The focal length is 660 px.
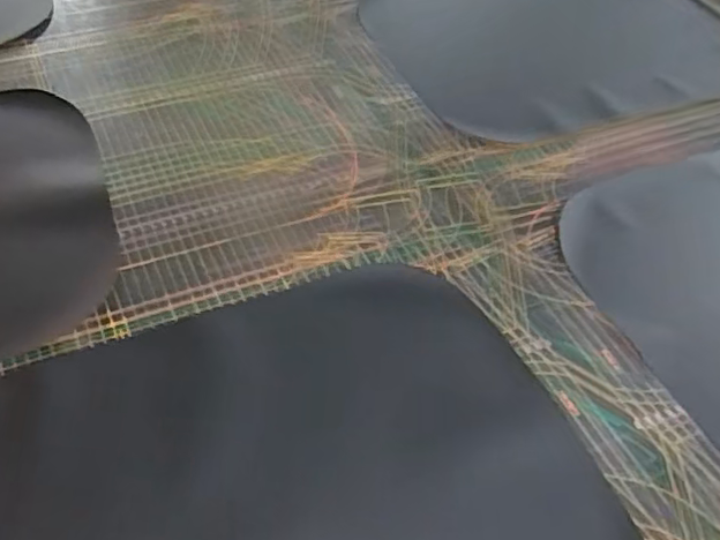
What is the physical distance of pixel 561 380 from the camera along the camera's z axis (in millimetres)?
574

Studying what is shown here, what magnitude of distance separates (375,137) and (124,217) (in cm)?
27.5

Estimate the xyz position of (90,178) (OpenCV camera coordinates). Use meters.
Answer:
(-0.260, -0.088, 0.597)

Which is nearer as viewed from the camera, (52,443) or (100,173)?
(52,443)

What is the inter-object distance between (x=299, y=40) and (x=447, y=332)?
418 mm

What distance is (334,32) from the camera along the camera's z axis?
80.1cm

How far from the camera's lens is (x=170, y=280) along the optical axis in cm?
55.4

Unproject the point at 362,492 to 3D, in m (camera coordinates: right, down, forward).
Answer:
(-0.003, 0.166, 0.522)

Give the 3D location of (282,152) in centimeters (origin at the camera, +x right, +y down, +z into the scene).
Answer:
(-8.3, -11.9, 66.4)

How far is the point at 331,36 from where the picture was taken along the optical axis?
79.5 centimetres

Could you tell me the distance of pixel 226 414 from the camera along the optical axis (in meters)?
0.524

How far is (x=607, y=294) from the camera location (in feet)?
2.119

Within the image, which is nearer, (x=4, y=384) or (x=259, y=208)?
(x=4, y=384)

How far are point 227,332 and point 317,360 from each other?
75 millimetres

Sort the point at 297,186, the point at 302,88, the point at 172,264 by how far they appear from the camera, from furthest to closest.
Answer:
the point at 302,88 > the point at 297,186 > the point at 172,264

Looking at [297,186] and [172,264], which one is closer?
[172,264]

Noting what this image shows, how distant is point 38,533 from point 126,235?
249mm

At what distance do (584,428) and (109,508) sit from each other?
1.188ft

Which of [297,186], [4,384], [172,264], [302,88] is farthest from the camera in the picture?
[302,88]

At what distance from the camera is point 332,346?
541 millimetres

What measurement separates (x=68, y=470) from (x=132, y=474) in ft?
0.158

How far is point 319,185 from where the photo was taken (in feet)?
2.123

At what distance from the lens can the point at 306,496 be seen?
51.8 centimetres
